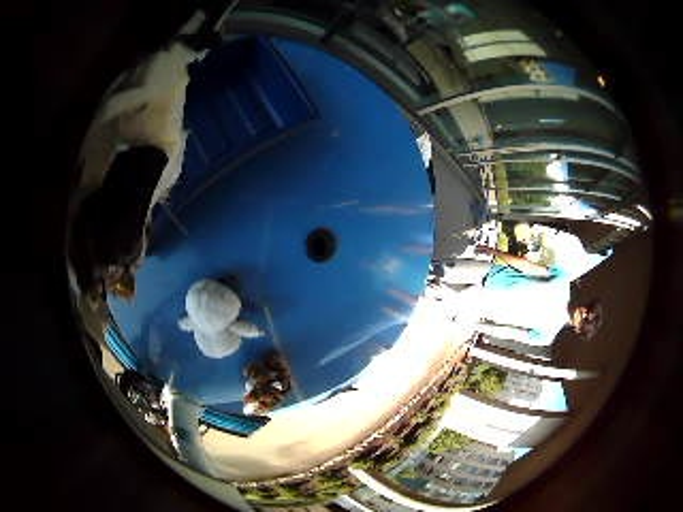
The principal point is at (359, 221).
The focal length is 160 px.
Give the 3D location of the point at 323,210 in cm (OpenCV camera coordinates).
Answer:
(-6.7, -5.6, 33.6)

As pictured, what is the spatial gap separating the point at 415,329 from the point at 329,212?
2.903 metres

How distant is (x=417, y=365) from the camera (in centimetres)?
273.6

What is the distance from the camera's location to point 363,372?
47.6cm

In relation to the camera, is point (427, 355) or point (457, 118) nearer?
point (457, 118)

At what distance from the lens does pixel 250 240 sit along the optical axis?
0.833ft

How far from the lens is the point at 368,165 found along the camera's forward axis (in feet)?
1.313

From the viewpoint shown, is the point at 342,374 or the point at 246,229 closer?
the point at 246,229

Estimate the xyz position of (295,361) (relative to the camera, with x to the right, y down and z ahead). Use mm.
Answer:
(-144, 304, 317)

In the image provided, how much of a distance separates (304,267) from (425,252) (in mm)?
496

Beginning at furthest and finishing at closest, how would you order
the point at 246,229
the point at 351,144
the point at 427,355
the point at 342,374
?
1. the point at 427,355
2. the point at 342,374
3. the point at 351,144
4. the point at 246,229

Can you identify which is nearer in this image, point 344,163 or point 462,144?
point 344,163

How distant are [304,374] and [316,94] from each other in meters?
0.696

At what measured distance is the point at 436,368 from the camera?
336.3 centimetres

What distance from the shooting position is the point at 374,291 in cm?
45.8

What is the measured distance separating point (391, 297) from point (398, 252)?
152 millimetres

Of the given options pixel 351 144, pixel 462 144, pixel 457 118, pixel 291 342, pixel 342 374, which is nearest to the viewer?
pixel 291 342

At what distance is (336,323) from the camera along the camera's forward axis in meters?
0.383

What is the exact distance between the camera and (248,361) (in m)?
0.245

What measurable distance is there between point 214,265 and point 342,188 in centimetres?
29.9

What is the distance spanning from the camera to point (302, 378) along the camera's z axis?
32.8 cm

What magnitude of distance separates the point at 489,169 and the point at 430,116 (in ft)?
11.364

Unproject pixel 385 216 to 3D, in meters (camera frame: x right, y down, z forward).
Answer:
(0.087, -0.057, 0.453)
